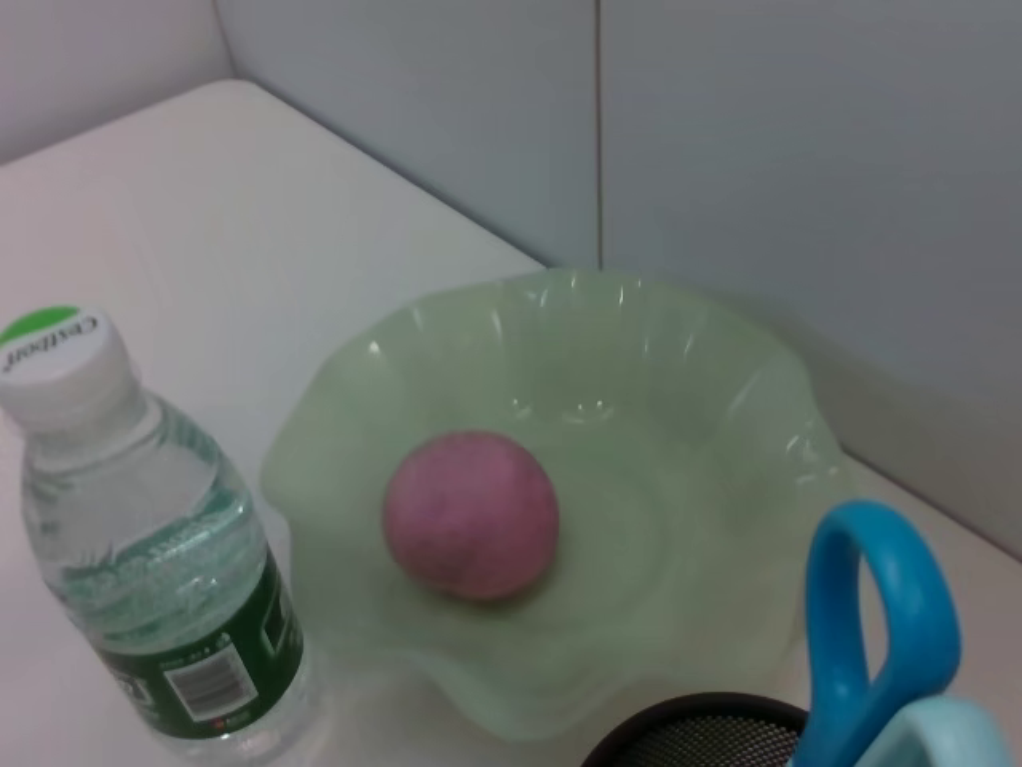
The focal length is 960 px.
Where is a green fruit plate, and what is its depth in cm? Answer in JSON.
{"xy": [673, 424], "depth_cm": 41.5}
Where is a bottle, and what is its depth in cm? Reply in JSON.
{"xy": [147, 539], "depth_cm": 26.1}
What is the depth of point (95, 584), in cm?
26.4
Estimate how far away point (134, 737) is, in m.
0.35
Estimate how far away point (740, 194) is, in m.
0.39
